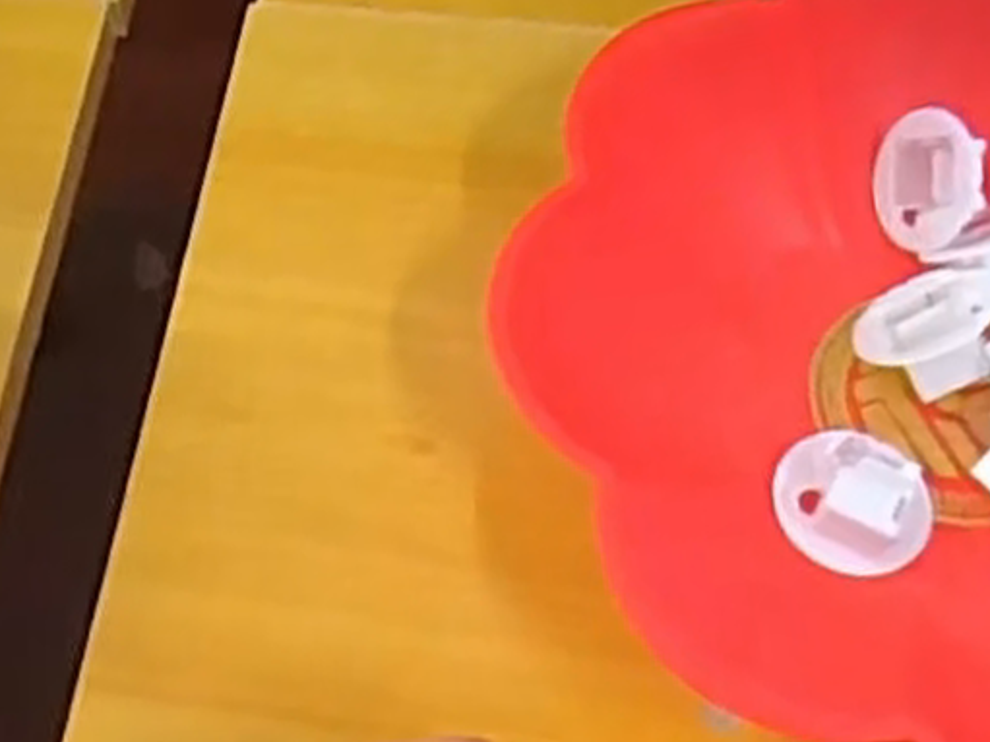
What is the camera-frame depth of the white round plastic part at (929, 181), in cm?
36.3
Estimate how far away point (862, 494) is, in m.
0.322
